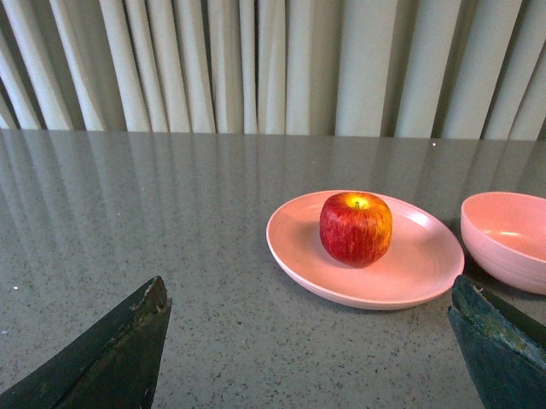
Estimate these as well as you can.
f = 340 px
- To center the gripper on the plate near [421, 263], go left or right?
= right
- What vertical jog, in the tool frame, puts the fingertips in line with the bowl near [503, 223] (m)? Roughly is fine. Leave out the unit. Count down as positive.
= +0.13
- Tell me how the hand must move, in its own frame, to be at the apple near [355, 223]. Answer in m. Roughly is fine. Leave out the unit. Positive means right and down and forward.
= [+0.06, +0.09, +0.18]
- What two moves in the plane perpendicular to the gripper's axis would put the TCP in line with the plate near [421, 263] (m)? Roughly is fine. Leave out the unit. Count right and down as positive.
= [+0.14, +0.15]
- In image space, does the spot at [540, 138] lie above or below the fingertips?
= above
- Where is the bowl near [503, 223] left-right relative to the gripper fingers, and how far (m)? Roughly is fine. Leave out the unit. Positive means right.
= +0.25
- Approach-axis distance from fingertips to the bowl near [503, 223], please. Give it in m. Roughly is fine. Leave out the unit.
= 0.24
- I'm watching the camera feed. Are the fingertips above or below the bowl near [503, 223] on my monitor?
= below
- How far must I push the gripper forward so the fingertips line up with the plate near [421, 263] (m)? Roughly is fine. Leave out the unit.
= 0.19
